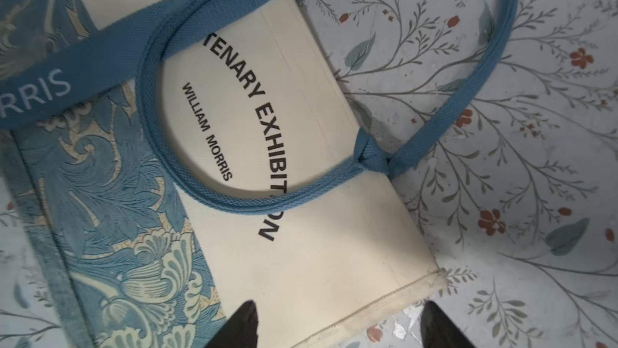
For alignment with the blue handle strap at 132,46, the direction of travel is left.
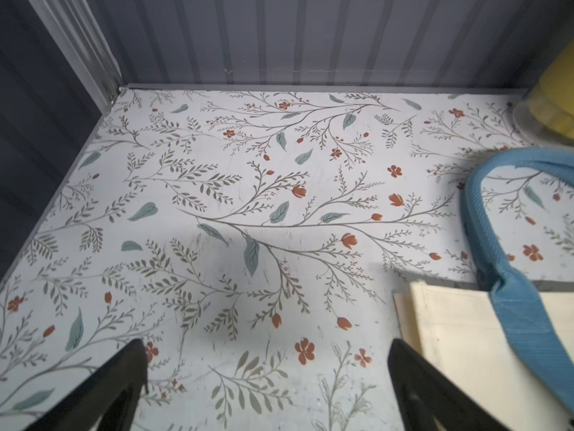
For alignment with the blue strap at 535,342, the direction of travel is right.
